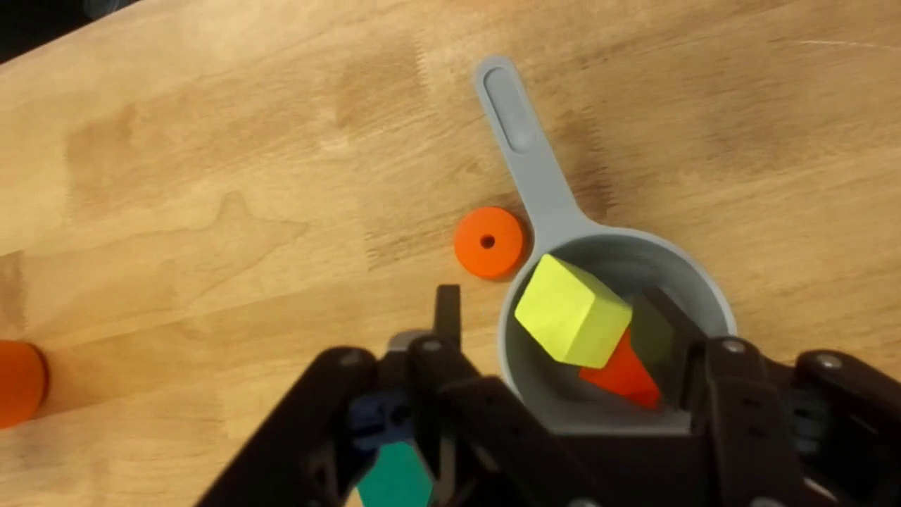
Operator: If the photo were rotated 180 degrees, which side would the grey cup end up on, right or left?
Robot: Left
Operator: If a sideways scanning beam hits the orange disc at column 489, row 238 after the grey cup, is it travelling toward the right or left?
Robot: Left
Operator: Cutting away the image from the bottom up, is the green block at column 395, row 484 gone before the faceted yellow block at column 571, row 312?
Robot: Yes
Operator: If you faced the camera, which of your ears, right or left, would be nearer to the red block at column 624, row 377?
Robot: Left
